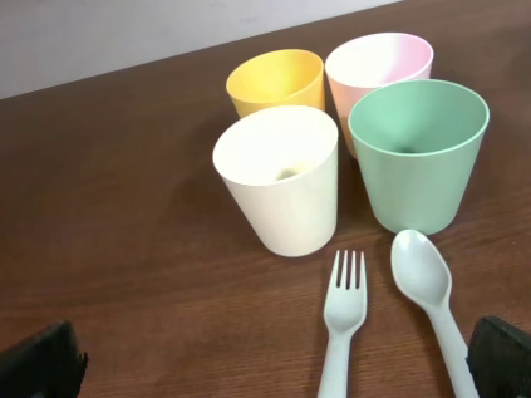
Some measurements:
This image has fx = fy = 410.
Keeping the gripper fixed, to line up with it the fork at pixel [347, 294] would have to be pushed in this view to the left.
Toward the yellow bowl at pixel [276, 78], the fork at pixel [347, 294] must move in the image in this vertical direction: up.
